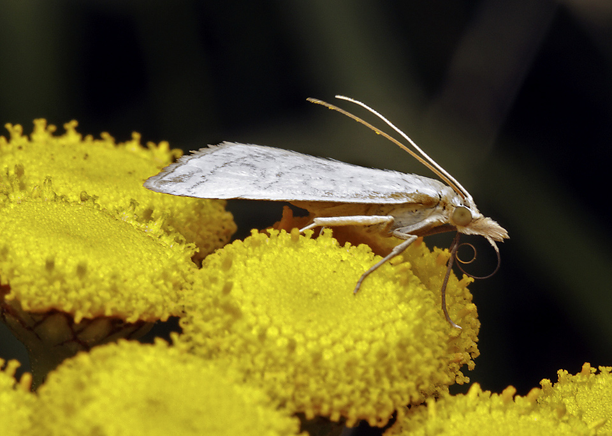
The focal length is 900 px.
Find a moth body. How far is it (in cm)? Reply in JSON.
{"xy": [335, 193], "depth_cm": 3.2}
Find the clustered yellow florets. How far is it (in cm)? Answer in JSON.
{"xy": [329, 323], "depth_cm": 2.7}
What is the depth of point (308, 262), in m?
0.03
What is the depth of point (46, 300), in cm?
2.6
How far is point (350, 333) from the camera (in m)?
0.03
